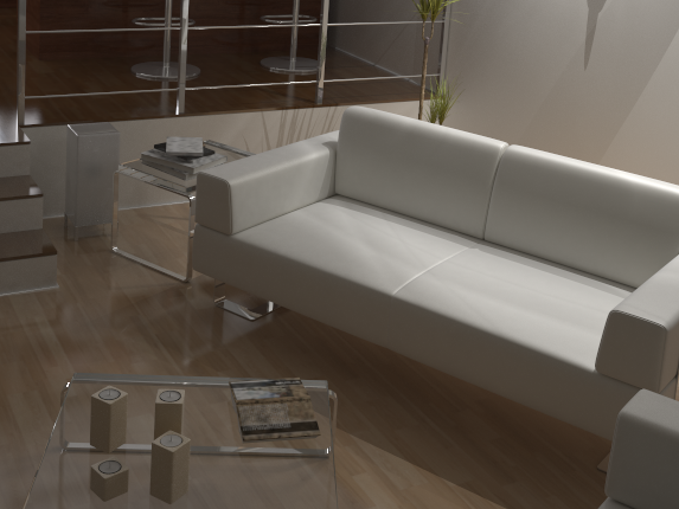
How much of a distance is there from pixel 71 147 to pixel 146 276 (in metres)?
0.70

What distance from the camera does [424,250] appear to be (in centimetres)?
374

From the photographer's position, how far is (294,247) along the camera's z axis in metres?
3.72

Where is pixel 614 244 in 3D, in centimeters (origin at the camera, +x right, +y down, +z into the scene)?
(93, -4, 358)

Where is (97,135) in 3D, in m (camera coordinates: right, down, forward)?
(-1.05, -0.51, 4.50)

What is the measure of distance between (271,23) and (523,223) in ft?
10.4

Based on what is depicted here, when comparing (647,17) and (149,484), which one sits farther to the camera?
(647,17)

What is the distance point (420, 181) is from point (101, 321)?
4.24ft

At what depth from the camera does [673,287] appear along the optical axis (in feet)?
10.3

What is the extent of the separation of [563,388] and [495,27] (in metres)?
2.56

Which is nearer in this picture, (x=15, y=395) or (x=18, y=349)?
(x=15, y=395)

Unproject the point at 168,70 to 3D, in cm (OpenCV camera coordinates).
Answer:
(-95, -101, 572)

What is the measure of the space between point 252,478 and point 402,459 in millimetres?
703

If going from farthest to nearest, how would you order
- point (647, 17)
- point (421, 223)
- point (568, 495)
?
point (647, 17)
point (421, 223)
point (568, 495)

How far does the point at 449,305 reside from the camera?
3374mm

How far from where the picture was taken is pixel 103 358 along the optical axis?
3.73 metres

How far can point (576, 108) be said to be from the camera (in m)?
4.76

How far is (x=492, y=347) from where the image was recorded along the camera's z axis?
3.25 meters

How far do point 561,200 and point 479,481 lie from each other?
102cm

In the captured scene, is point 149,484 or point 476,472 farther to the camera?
point 476,472

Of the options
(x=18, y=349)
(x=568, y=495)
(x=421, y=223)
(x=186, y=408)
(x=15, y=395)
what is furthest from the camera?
(x=421, y=223)

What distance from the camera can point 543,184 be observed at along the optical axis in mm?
3721

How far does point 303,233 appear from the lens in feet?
12.5
